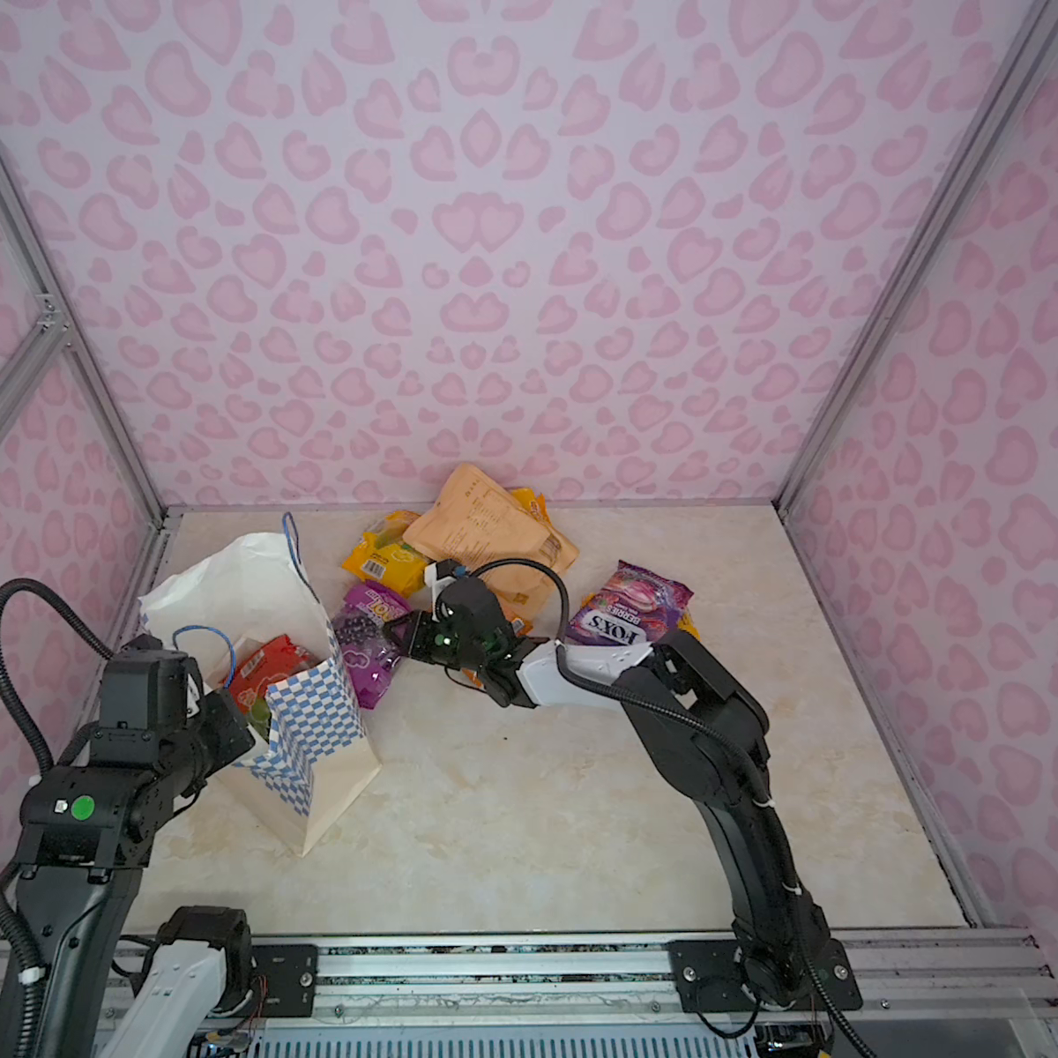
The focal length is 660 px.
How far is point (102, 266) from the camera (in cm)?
91.2
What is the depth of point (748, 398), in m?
1.097
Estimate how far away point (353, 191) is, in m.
0.856
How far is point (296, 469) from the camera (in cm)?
119.4
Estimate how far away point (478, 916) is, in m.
0.797
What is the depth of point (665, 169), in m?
0.844
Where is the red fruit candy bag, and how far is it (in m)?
(255, 671), 0.929 m
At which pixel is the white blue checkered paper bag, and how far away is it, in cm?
(316, 753), 81.2 cm
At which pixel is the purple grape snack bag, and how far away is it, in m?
(372, 661), 0.923 m
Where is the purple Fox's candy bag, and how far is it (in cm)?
(632, 605), 98.6 cm
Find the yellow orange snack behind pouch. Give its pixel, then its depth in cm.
(525, 494), 117.8 cm
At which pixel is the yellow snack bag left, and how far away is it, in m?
(382, 555), 1.087 m
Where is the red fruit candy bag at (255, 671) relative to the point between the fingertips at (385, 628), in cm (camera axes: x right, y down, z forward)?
-18.0, 5.6, -5.0
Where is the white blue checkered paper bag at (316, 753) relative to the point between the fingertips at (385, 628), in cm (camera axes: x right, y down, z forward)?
-7.3, 13.8, -16.6
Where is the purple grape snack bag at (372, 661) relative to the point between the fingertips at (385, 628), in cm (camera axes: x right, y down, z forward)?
-1.4, 4.1, -5.5
